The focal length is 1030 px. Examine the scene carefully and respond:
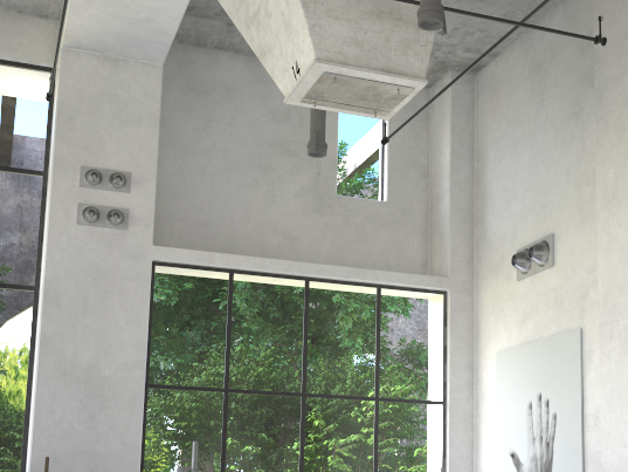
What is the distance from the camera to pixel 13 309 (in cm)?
3209

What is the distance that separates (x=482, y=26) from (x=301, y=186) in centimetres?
371

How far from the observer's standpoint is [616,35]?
12134mm

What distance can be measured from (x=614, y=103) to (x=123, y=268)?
22.7 feet

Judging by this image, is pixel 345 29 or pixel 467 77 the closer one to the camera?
pixel 345 29

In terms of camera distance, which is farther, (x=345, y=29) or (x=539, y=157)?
(x=539, y=157)

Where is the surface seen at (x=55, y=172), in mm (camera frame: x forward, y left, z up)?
(14536, 3508, 835)

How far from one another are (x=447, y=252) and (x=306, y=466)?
1644 centimetres

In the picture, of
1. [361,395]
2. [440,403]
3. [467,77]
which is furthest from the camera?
[361,395]

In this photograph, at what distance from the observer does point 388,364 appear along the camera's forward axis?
37.5 meters

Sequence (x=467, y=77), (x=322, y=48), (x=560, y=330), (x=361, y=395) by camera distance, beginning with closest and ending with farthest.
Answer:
(x=322, y=48) → (x=560, y=330) → (x=467, y=77) → (x=361, y=395)

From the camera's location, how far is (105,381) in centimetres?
1403

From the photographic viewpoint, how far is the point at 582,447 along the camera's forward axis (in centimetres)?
1247

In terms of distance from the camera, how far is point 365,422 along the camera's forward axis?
33.0 metres

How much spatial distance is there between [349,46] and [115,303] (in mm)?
5709

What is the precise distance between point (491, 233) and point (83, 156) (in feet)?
19.9

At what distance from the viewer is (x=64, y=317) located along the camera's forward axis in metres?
14.1

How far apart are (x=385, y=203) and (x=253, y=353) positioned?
1646 cm

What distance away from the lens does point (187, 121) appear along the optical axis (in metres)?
16.1

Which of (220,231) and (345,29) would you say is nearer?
(345,29)

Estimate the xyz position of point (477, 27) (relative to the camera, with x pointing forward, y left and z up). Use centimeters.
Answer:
(1540, -243, 306)

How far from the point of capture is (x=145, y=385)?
46.7 ft

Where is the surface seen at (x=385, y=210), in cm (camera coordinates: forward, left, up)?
(1678, -117, 41)
